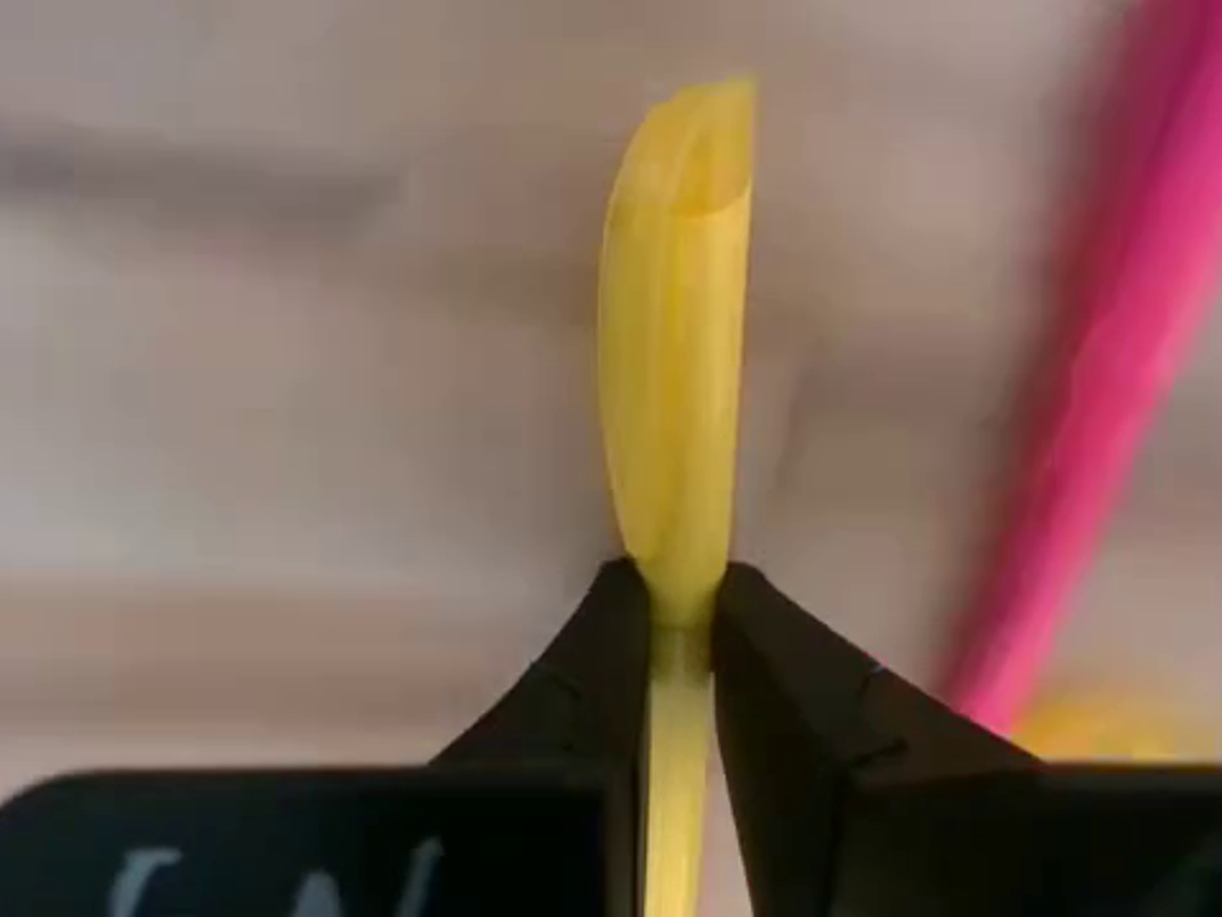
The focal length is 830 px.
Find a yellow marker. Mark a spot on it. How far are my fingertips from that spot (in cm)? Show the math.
Where the fingertips would meet: at (686, 610), depth ~ 11.0 cm
Yellow marker: at (678, 360), depth ~ 9.5 cm
Ahead = object depth - fingertip depth = 9.5 - 11.0 = -1.5 cm
Right of the fingertips ~ -0.2 cm
Down from the fingertips ~ -3.1 cm
Total distance = sqrt(ahead**2 + right**2 + down**2) = sqrt((-1.5)**2 + (-0.2)**2 + (-3.1)**2) = 3.4 cm
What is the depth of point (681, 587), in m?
0.103
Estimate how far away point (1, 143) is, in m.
0.087
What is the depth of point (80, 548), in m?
0.103
